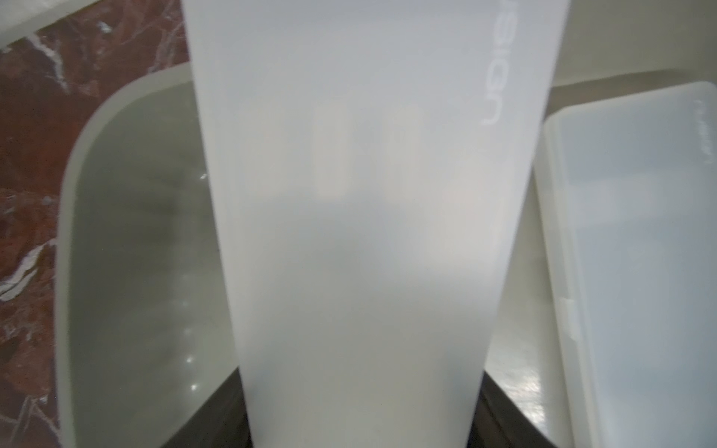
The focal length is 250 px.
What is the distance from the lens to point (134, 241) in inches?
5.89

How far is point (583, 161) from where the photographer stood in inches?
5.52

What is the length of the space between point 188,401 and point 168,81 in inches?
7.39

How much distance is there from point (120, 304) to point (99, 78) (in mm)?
176

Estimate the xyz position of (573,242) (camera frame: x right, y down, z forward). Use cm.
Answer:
(12.1, 1.1, 14.0)

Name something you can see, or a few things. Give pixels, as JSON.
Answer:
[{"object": "frosted pencil case", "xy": [357, 232]}]

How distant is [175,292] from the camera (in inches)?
6.70

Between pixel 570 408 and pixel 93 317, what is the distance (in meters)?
0.258

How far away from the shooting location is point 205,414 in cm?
5.2

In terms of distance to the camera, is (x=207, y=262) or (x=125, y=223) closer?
(x=125, y=223)

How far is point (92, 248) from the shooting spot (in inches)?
5.11

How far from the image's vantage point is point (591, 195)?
13.9cm

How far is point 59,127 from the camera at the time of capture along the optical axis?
0.204 metres

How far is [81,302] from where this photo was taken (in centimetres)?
12.6

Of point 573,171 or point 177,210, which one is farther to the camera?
point 177,210

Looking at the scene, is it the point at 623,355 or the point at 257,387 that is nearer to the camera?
the point at 257,387

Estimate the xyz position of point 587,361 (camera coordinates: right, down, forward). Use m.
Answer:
(0.128, 0.072, 0.138)

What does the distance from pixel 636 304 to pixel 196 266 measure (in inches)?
10.49
